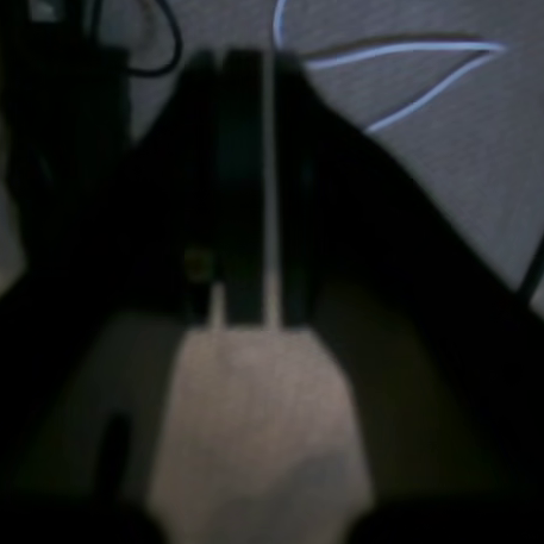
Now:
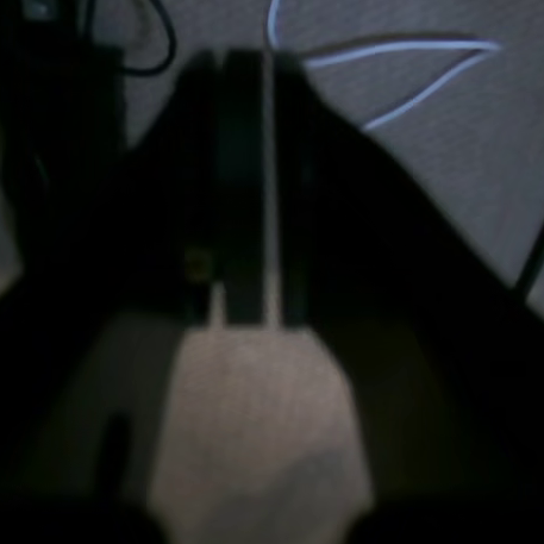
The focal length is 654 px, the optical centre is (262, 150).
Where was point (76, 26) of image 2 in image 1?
[82, 27]
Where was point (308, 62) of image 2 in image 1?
[312, 63]
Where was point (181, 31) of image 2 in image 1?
[187, 32]
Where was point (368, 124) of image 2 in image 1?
[371, 126]
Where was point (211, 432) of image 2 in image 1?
[215, 433]
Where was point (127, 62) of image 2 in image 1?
[133, 63]
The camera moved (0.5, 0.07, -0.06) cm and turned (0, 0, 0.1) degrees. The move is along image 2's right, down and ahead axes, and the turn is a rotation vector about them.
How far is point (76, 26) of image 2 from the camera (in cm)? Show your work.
Same point in image 1: (82, 27)
Lens distortion: small
Corrected for the turn = (82, 27) rotated by (0, 0, -0.1) degrees = (82, 27)
Parallax in x = 82 - 76 = 6 px, too small to triangulate
Depth by eye: about 56.0 cm
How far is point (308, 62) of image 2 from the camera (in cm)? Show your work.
Same point in image 1: (312, 63)
Lens distortion: small
Corrected for the turn = (312, 63) rotated by (0, 0, -0.1) degrees = (312, 63)
Parallax in x = 312 - 308 = 4 px, too small to triangulate
Depth by eye: about 60.8 cm
